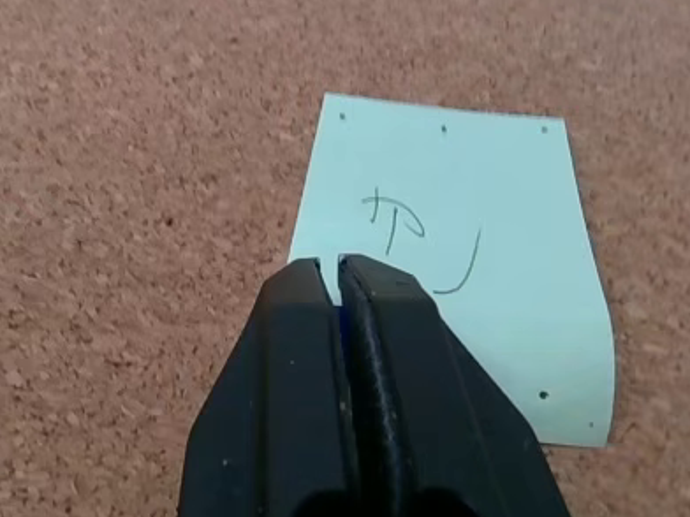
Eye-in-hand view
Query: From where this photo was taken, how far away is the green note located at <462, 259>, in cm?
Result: Roughly 13 centimeters from the viewpoint.
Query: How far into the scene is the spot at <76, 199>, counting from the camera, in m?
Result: The spot at <76, 199> sits about 0.12 meters away.
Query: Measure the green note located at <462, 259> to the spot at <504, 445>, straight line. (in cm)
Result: ~6 centimeters
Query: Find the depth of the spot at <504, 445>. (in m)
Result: Depth: 0.07 meters.
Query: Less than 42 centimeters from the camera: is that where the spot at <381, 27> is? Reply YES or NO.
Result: YES
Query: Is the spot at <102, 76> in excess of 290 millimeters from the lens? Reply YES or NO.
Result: NO
